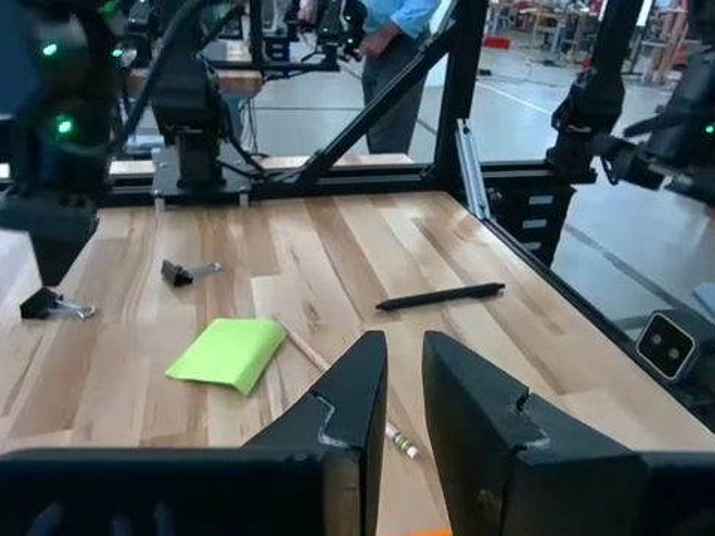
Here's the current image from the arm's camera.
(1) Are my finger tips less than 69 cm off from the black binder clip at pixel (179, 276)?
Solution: Yes
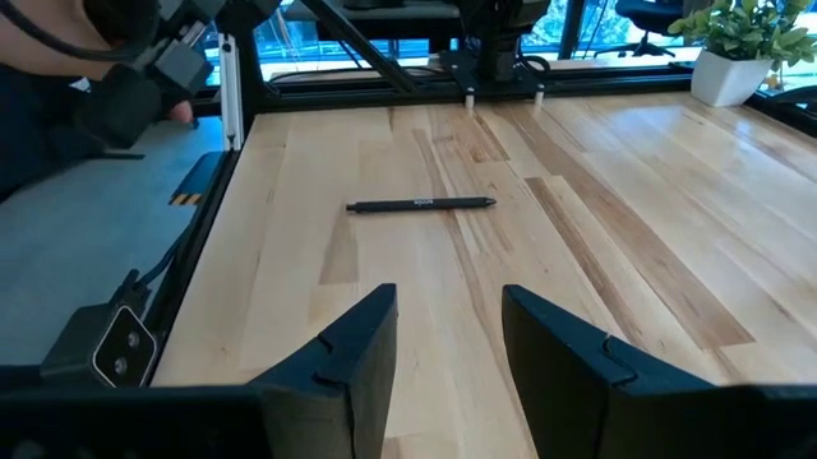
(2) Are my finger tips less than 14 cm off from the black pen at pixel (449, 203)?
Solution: No
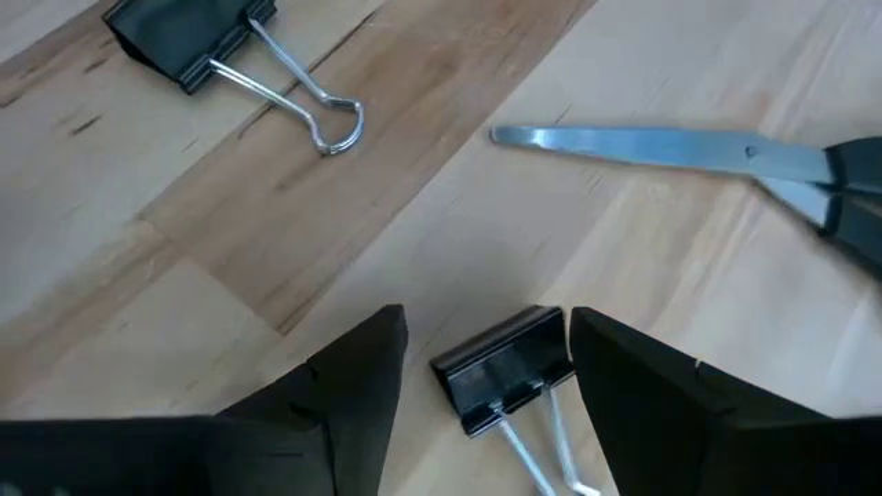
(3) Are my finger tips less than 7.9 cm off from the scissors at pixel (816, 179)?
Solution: No
